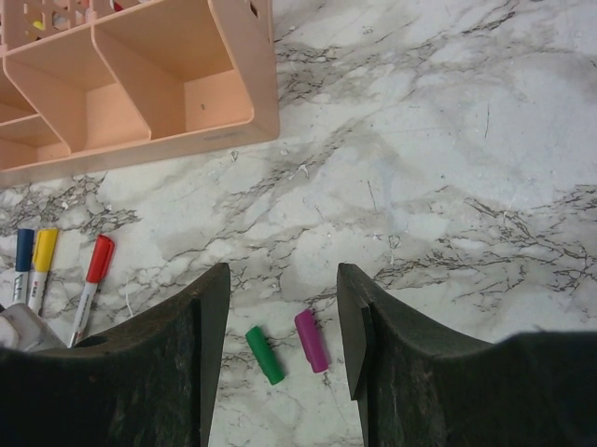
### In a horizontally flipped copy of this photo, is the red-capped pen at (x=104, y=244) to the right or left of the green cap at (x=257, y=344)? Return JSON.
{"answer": "right"}

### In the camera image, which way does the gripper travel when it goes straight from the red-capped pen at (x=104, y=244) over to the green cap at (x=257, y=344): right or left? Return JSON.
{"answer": "right"}

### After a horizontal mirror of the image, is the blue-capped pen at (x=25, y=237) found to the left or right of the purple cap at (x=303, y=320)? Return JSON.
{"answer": "right"}

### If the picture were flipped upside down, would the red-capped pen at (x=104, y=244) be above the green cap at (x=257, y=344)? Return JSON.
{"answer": "no"}

